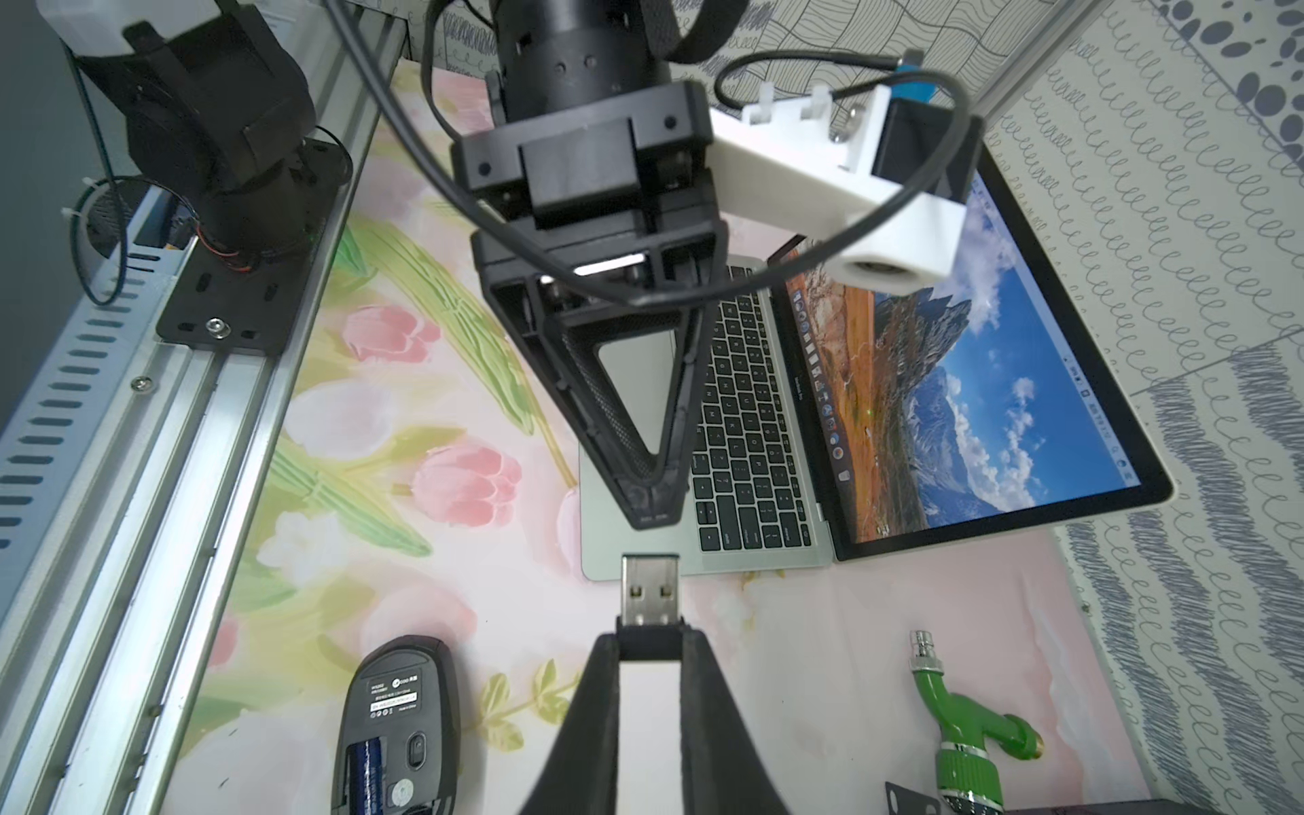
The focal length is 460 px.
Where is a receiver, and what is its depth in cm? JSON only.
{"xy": [652, 590], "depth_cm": 9.5}
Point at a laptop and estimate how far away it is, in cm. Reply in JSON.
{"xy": [987, 408], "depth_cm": 31.5}
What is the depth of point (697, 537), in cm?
35.9
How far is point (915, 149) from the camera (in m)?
0.130
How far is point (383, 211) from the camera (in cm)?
40.3
